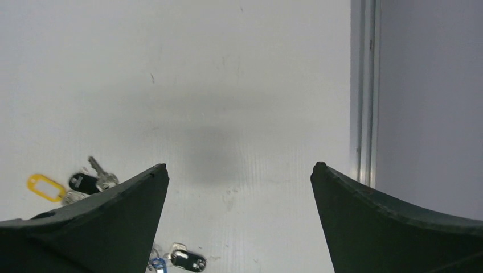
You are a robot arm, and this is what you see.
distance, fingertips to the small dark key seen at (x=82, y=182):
275 mm.
